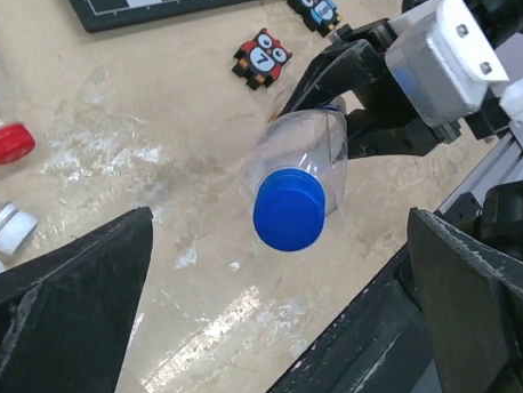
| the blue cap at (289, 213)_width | 2.9 centimetres |
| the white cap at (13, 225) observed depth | 30.5 centimetres |
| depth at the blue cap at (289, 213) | 18.2 centimetres |
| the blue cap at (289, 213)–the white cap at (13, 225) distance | 23.2 centimetres |
